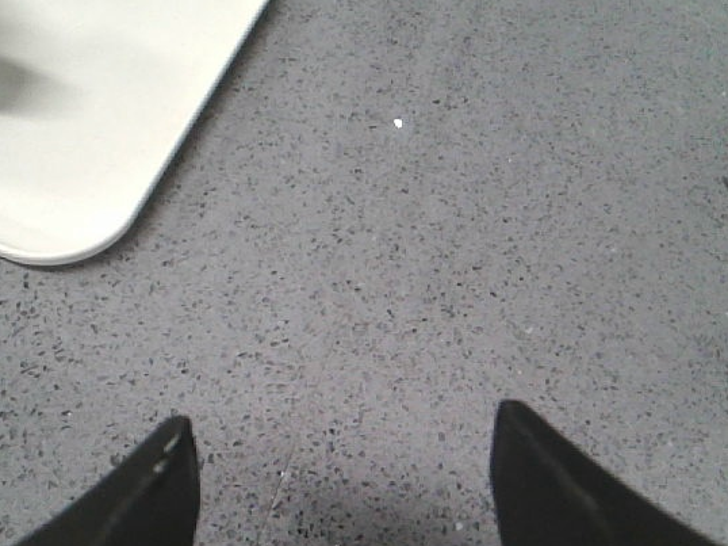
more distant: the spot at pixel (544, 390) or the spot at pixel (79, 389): the spot at pixel (544, 390)
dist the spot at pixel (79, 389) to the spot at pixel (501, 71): 27.0 cm
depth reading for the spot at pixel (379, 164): 31.9 cm
